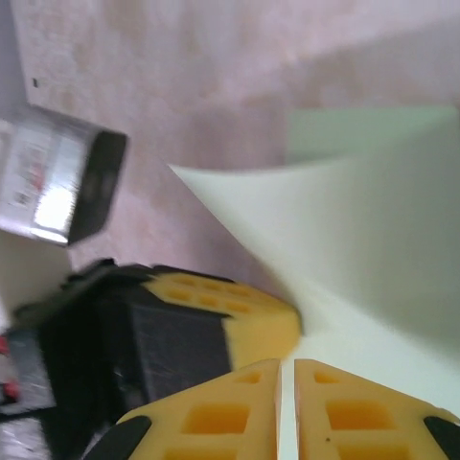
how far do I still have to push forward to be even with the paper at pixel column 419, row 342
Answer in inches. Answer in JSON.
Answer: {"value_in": 0.9}
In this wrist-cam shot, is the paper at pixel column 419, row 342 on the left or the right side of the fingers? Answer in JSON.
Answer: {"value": "right"}
